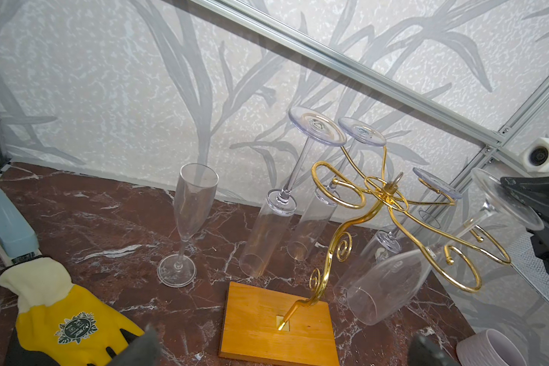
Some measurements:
(1) Say whether the arm needs to shift left or right to align with the glove. Return JSON.
Solution: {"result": "left"}
(2) How far must I push the gripper forward so the fingertips line up with the glove in cm? A rough figure will do. Return JSON.
Solution: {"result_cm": 16}
